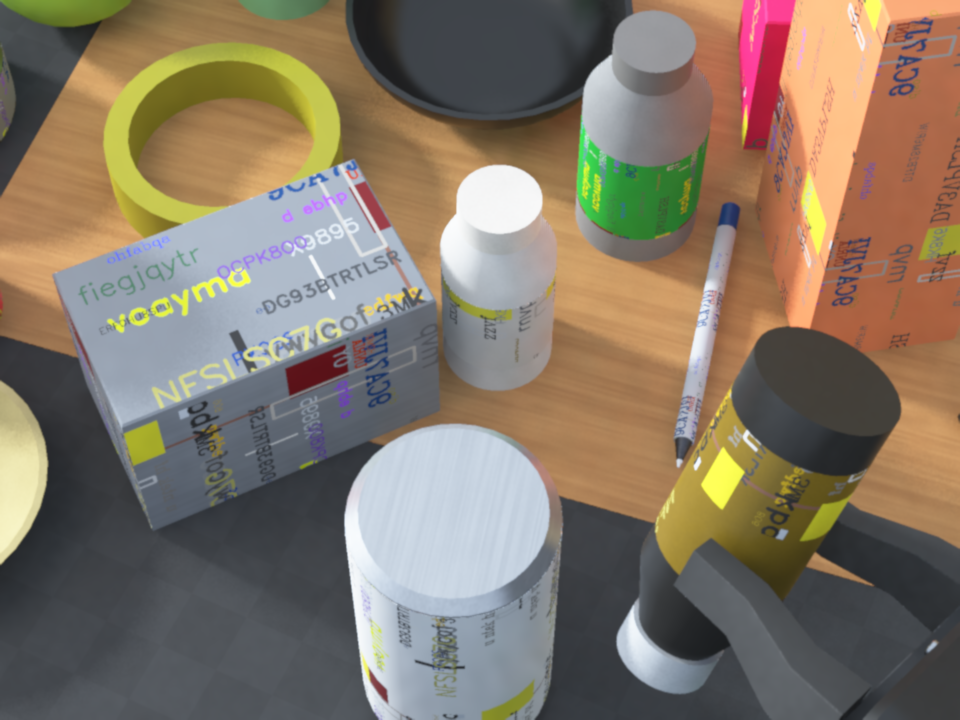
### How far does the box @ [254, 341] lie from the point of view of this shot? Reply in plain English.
The box @ [254, 341] has a depth from the camera of 67.8 cm.

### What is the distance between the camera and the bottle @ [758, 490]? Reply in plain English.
The z-distance from the camera to the bottle @ [758, 490] is 52.7 cm.

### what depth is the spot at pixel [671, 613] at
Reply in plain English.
The depth of the spot at pixel [671, 613] is 56.0 cm.

